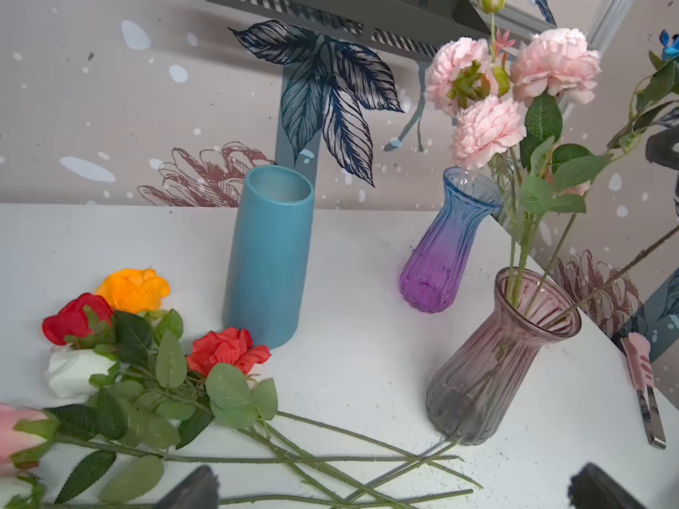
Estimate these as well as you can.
Sliding the vase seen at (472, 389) straight sideways in the image until it meets the darker red bloom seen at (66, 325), which direction would it travel: left or right? -> left
If someone meant to list the vase and the darker red bloom from right to left but mistakenly went left to right, which would they name first, the vase or the darker red bloom? -> the darker red bloom
